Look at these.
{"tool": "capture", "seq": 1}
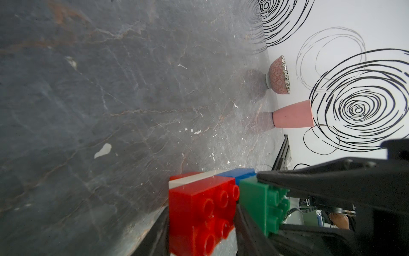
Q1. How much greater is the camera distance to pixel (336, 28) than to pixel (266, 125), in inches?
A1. roughly 2.9 inches

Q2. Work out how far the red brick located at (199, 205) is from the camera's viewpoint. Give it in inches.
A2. roughly 2.8 inches

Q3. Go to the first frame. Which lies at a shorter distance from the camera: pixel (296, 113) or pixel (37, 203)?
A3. pixel (37, 203)

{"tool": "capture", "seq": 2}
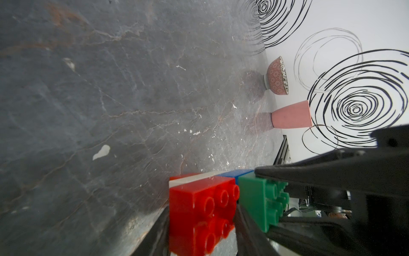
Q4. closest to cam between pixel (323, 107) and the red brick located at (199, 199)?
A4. the red brick located at (199, 199)

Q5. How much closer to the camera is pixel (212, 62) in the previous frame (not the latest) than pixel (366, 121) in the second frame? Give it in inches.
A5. 10.9 inches

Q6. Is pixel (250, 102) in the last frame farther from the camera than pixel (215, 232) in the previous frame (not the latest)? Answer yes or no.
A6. yes

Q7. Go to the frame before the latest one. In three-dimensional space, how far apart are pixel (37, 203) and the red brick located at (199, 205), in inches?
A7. roughly 3.1 inches

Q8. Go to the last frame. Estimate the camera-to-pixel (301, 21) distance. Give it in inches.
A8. roughly 21.1 inches

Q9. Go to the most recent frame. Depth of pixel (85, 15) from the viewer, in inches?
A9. roughly 3.8 inches

